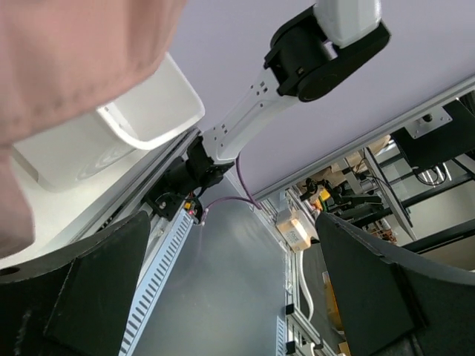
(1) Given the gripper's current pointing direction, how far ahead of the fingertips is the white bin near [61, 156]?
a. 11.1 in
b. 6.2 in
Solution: b
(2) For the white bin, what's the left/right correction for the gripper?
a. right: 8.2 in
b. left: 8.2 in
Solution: b
